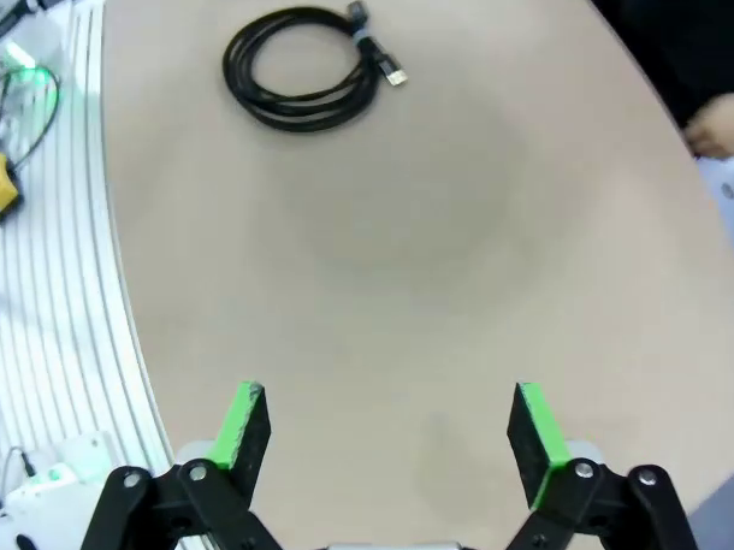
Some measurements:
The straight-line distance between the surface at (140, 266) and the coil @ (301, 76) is 23.4 centimetres.
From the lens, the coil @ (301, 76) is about 39.3 centimetres away.
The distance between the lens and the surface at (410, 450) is 31.7 centimetres.
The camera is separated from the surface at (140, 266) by 34.7 centimetres.
